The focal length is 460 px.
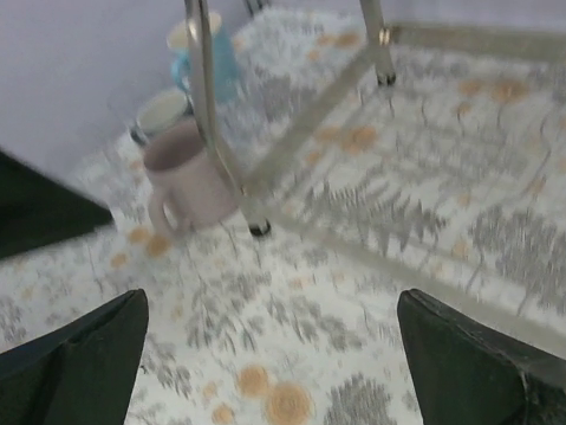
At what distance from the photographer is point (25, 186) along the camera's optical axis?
0.795 feet

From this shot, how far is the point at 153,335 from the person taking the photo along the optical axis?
1.513ft

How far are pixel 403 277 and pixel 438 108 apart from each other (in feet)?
0.768

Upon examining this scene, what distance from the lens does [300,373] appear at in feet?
1.264

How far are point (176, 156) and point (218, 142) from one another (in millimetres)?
142

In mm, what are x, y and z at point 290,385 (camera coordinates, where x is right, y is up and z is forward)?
(6, -145, 381)

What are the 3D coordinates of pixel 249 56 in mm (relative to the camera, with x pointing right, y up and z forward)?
(-54, 250, 758)

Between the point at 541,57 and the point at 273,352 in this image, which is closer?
the point at 273,352

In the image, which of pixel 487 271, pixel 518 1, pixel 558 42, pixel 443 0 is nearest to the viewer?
pixel 487 271

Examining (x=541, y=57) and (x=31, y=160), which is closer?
(x=541, y=57)

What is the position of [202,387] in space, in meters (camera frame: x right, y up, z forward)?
(-0.072, -0.157, 0.405)

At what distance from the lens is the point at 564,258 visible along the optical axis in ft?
1.235

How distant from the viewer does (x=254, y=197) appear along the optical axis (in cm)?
45.9

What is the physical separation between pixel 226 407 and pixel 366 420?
12.1 centimetres

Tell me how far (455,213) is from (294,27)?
0.471 m

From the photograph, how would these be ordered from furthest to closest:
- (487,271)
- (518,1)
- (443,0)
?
(443,0) → (518,1) → (487,271)

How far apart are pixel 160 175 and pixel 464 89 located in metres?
0.360

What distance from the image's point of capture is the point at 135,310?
133mm

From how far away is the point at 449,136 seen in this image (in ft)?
1.657

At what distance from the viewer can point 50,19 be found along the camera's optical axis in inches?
25.71

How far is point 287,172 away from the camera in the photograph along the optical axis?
553 mm

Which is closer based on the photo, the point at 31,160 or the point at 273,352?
the point at 273,352

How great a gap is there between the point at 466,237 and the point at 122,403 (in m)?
0.365
